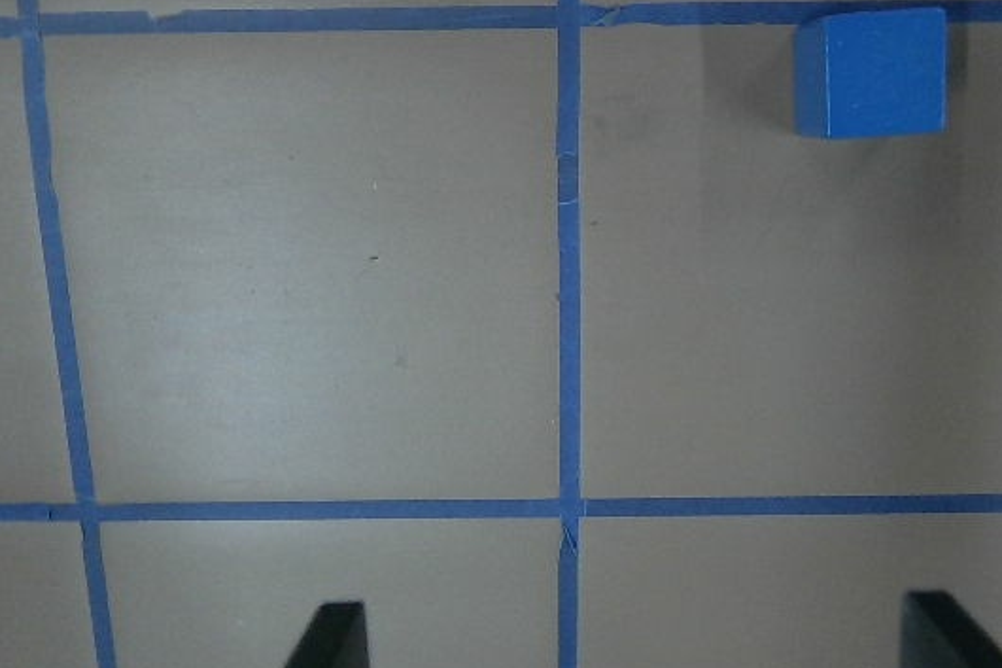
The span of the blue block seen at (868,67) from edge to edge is 6.1 cm.
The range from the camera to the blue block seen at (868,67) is 35.5 cm.
